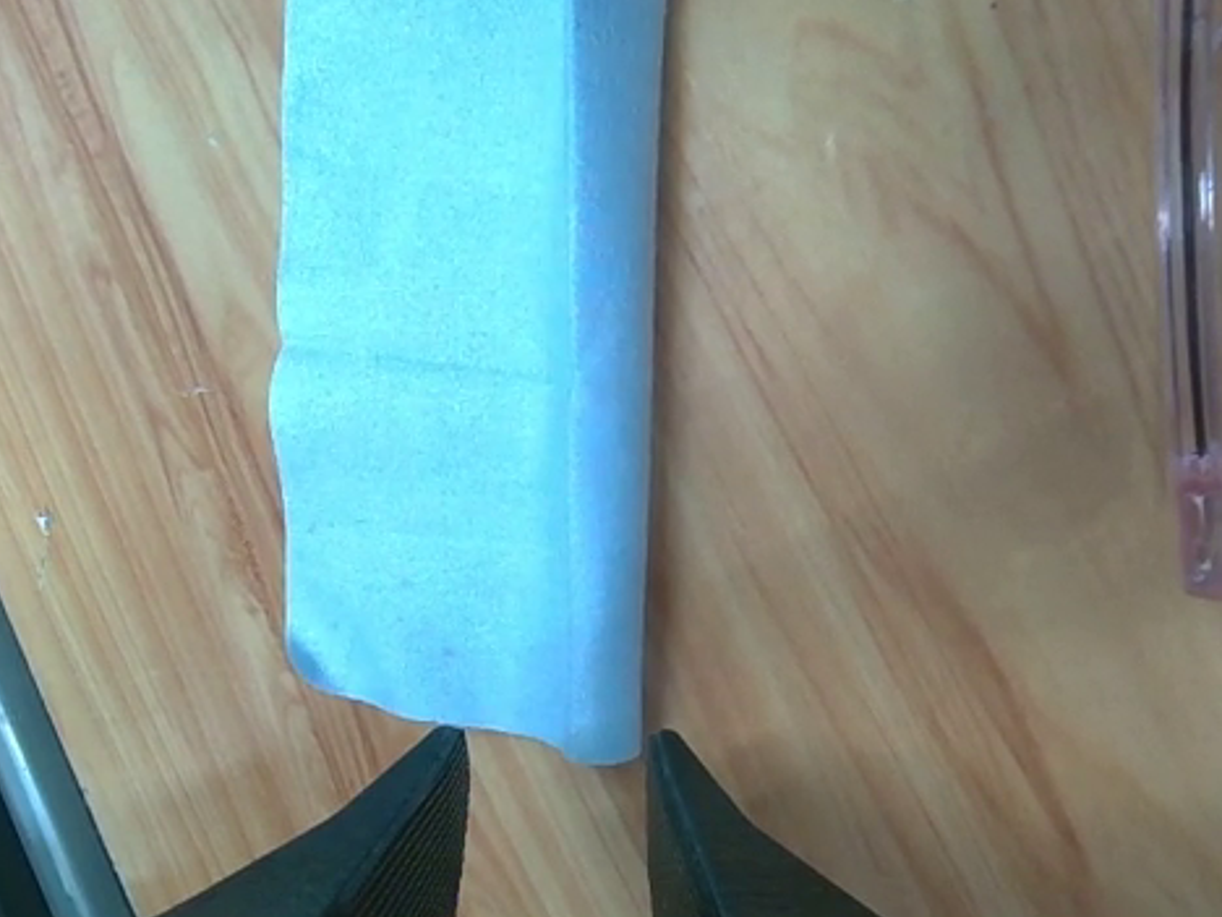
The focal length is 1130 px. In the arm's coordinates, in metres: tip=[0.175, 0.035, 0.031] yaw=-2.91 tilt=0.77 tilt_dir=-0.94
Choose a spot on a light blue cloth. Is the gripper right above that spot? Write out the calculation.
Light blue cloth: at (471, 100)
Going straight down, the gripper lands at: (593, 732)
Error right in the picture ≈ -0.020 m
Error up in the picture ≈ 0.090 m
Picture right, in the arm's axes = (cos(yaw), sin(yaw)) = (cos(-2.91), sin(-2.91)) = (-0.973, -0.230)
Picture up, in the arm's axes = (-sin(yaw), cos(yaw)) = (0.230, -0.973)
Move = error right * picture right + error up * picture up = -0.020 * (-0.973, -0.230) + 0.090 * (0.230, -0.973) = (0.040, -0.083) m
Goal = tip + move = (0.175, 0.035) + (0.040, -0.083) = (0.215, -0.048) m
Length of the move = sqrt(0.040^2 + (-0.083)^2) = 0.092 m
Lined up (within 0.02 m)? 0.092 >= 0.02, so no
